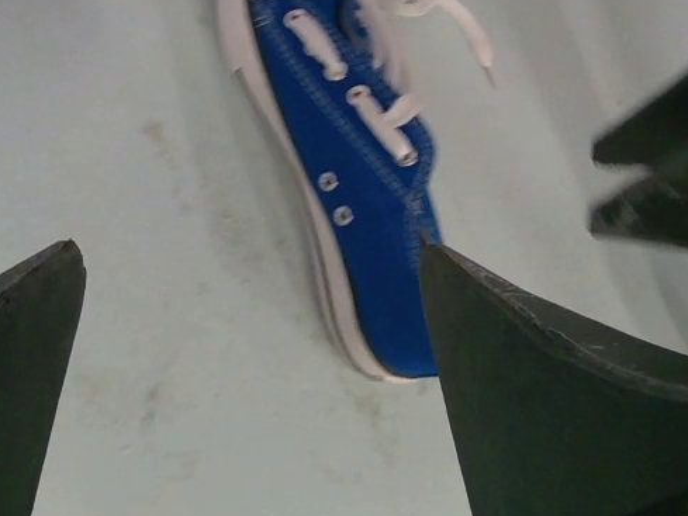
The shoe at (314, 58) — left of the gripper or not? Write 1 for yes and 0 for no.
0
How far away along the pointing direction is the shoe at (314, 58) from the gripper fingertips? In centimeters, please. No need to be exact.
15 centimetres
